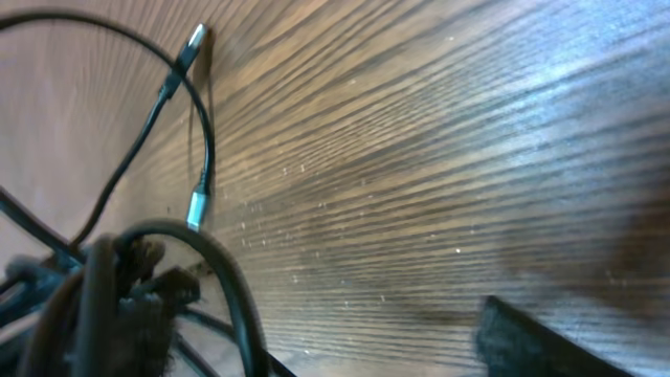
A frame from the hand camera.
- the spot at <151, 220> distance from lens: 295 mm
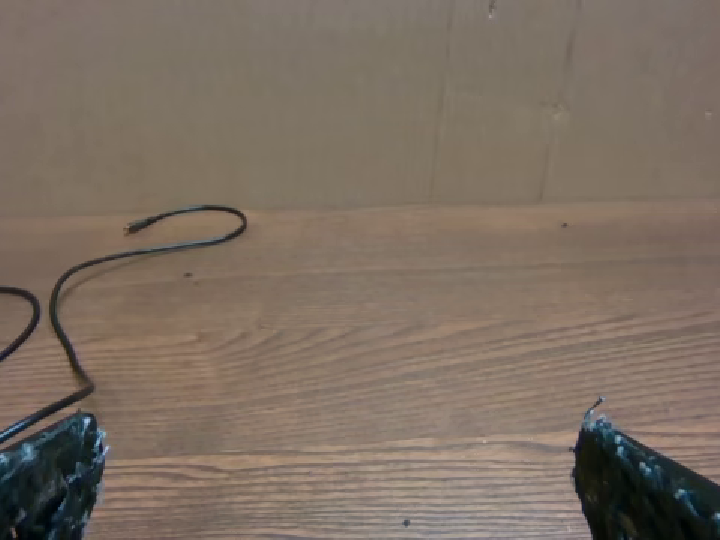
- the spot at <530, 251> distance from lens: 523 mm
